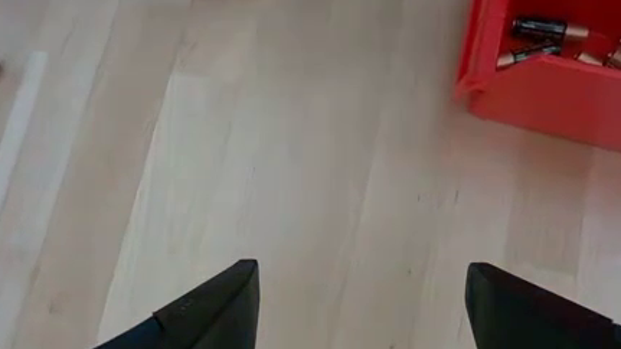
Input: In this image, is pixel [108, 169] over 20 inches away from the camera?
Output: nope
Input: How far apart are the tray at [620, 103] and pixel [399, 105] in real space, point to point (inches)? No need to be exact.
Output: The distance from the tray at [620, 103] to pixel [399, 105] is 5 inches.
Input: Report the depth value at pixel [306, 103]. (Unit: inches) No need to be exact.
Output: The camera's distance to pixel [306, 103] comes out to 12 inches.
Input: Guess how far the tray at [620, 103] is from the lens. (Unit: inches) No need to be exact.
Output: The camera depth at the tray at [620, 103] is 9 inches.
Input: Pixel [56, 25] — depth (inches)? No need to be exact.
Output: The camera depth at pixel [56, 25] is 12 inches.
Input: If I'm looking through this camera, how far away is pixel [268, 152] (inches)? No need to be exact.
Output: Looking through the camera, pixel [268, 152] is about 12 inches away.
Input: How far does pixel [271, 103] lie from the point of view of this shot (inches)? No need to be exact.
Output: The camera depth at pixel [271, 103] is 12 inches.
